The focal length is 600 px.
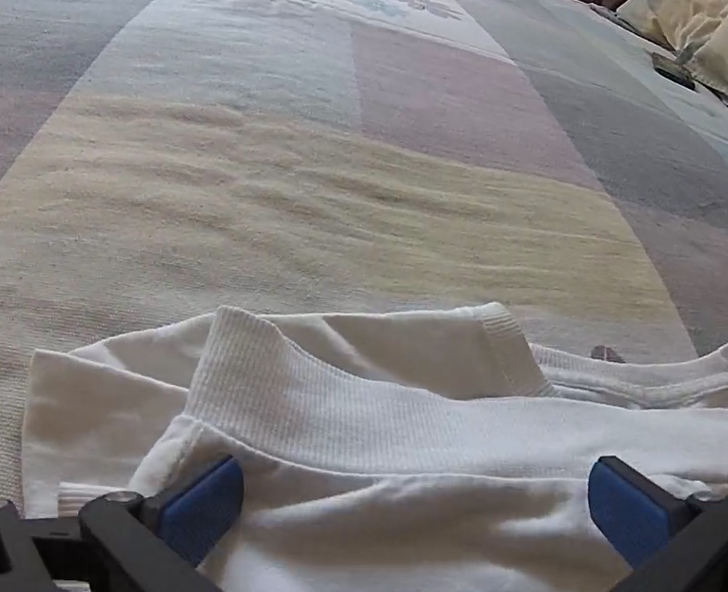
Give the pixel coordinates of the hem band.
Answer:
(503, 413)

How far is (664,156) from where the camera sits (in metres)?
0.47

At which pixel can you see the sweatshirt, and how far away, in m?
(423, 422), 0.186 m

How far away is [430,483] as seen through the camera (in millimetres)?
159

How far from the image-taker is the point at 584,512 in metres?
0.16

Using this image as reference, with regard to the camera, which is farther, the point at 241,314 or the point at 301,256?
the point at 301,256

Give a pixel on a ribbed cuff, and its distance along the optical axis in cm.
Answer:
(503,326), 22.6 cm

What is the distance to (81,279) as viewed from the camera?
199 mm

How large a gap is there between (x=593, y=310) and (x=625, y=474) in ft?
0.54

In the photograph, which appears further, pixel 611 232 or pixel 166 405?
pixel 611 232

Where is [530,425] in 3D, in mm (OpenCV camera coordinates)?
(55, 43, 191)

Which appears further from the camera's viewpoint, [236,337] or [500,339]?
[500,339]

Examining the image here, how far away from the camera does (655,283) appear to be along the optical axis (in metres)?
0.30

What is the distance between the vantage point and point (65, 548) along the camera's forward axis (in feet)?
0.27

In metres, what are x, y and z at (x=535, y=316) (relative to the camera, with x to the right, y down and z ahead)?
(0.076, 0.009, 0.258)

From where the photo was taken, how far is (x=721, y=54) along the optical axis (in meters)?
0.85

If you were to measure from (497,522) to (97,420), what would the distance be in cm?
11.7

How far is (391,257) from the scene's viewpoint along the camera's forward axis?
25.9cm

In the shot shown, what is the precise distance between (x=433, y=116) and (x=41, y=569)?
0.36 meters

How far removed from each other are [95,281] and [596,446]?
18.3cm

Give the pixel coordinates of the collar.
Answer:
[664, 383]
